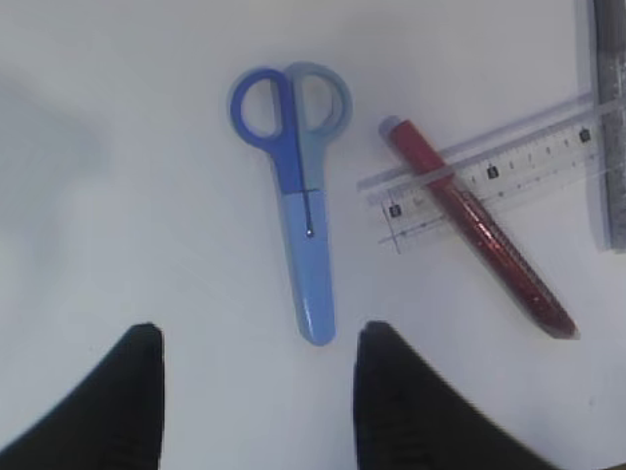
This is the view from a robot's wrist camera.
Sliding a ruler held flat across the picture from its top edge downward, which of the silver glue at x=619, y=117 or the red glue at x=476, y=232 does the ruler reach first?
The silver glue
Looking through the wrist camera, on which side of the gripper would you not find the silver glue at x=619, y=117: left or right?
Left
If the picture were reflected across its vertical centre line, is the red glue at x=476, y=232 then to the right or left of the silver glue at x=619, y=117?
Right
